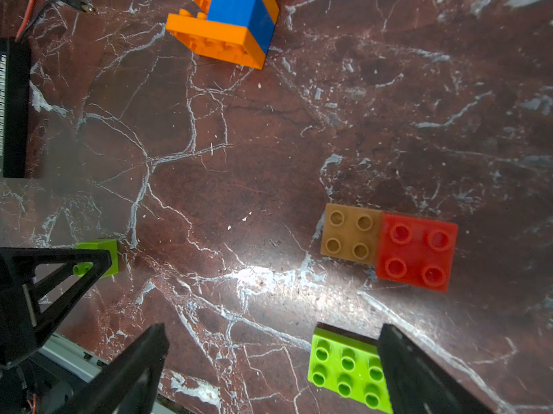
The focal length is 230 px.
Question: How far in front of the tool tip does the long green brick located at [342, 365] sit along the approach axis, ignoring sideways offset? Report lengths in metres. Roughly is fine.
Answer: About 0.03 metres along the axis.

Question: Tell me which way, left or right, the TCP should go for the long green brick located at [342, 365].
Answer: Right, no doubt.

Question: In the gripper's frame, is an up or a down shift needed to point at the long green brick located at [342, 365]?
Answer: Shift down.

